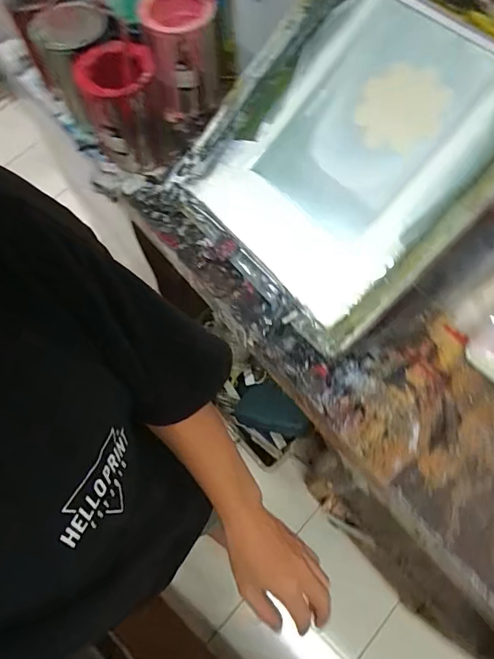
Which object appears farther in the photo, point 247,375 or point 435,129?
point 247,375

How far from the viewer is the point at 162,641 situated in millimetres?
1062

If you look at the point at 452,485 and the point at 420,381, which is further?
the point at 420,381

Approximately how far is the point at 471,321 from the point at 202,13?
2.048ft

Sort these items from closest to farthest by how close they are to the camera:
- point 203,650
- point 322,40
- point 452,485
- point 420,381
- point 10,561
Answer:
point 10,561
point 452,485
point 420,381
point 322,40
point 203,650

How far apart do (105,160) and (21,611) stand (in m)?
0.66

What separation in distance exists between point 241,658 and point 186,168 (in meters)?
1.21

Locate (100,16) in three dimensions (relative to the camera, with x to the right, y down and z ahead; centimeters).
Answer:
(-23.3, -50.1, 68.8)

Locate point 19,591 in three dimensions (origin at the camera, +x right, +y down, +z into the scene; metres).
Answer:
(-0.229, 0.264, 0.433)

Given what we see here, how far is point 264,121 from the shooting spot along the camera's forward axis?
61.8 cm

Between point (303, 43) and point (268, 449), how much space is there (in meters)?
0.99

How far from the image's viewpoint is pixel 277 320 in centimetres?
54.1

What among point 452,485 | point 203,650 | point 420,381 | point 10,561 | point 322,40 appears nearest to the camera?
point 10,561

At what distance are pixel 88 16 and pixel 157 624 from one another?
4.273ft

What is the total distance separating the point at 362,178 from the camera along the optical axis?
0.57m

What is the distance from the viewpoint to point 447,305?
60.5 cm

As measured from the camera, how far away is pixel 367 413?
1.775 feet

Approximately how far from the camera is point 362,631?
1189 mm

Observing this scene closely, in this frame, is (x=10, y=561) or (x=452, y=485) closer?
(x=10, y=561)

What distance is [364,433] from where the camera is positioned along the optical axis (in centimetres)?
53.1

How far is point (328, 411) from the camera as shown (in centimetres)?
54.4

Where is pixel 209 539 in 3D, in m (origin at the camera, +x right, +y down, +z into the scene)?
(-0.102, 0.576, 1.182)
